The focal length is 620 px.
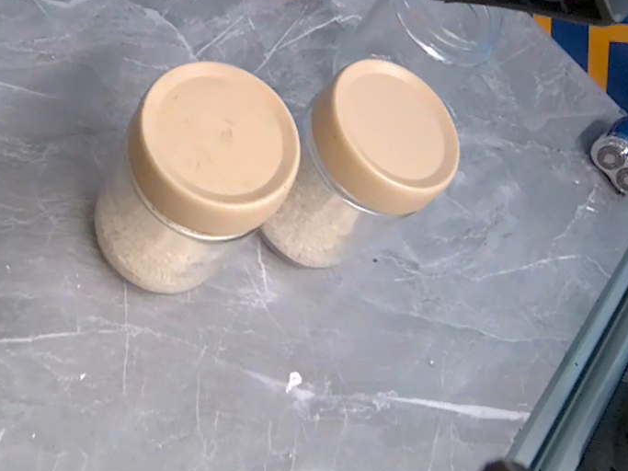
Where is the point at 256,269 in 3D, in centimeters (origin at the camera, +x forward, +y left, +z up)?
(40.1, 4.0, -1.8)

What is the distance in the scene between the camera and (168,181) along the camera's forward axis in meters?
0.265

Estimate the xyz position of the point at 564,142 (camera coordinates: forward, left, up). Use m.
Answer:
(0.609, -0.218, 0.084)

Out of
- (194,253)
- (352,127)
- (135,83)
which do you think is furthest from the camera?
(135,83)

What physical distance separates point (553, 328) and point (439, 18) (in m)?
0.272

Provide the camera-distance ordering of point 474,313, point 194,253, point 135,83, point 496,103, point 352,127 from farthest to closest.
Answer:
point 496,103 → point 474,313 → point 135,83 → point 352,127 → point 194,253

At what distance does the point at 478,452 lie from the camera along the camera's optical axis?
0.436m

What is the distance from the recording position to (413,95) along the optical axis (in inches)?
14.12

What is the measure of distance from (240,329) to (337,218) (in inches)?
3.47

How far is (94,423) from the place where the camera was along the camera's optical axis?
1.050 feet

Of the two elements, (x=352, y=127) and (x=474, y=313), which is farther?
(x=474, y=313)

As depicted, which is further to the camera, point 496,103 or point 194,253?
point 496,103

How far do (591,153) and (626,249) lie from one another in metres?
0.084

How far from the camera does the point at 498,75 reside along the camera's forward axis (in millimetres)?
603

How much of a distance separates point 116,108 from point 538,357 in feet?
1.114

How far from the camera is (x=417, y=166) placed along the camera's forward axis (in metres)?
0.340

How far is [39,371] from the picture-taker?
0.314m

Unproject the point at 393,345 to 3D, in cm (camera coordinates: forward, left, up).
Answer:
(43.4, -4.6, -6.4)

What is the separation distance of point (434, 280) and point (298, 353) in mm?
126

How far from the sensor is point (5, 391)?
302 mm

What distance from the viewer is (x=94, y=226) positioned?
14.00 inches

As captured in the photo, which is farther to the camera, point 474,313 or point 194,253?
point 474,313

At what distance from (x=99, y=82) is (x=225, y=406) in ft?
0.688
